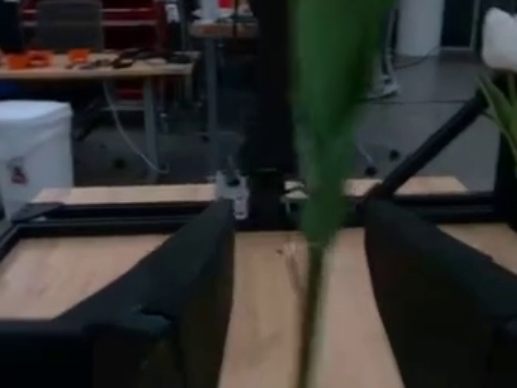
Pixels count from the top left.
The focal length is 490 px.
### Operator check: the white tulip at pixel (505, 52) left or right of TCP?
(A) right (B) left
A

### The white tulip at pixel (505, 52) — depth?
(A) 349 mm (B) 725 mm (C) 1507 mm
A

